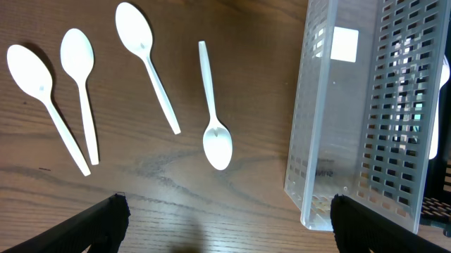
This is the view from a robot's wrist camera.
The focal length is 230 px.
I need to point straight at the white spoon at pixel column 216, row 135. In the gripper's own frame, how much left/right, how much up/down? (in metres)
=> left by 0.014 metres / down by 0.071 metres
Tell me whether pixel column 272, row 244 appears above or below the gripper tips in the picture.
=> below
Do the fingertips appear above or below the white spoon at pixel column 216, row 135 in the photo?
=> below
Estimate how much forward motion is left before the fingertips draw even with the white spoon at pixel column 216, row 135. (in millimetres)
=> 194 millimetres
